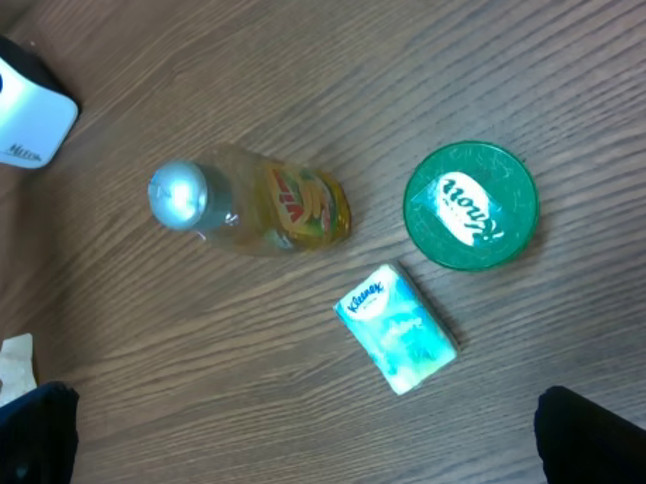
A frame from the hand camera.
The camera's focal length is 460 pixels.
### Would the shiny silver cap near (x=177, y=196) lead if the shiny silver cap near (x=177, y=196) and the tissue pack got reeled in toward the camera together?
yes

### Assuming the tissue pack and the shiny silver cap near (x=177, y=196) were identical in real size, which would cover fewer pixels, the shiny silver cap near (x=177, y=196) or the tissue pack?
the tissue pack

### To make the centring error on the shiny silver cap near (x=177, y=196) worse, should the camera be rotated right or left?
right

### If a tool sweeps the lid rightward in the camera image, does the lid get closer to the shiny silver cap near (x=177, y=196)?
no

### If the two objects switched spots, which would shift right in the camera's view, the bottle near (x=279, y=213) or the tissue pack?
the bottle

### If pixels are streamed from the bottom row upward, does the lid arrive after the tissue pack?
yes

